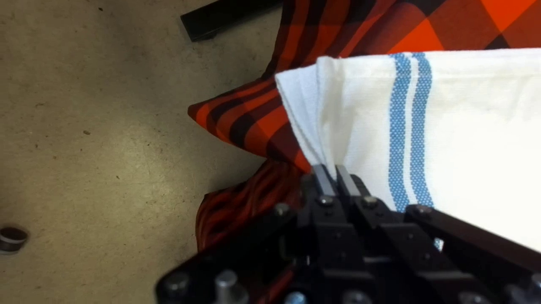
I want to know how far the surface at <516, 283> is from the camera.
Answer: 0.095 m.
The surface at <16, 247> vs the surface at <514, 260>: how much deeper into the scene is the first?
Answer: 0.691 m.
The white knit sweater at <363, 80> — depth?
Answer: White knit sweater not visible.
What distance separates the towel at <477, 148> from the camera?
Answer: 0.191 m.
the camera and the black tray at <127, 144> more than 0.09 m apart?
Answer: Black tray not visible.
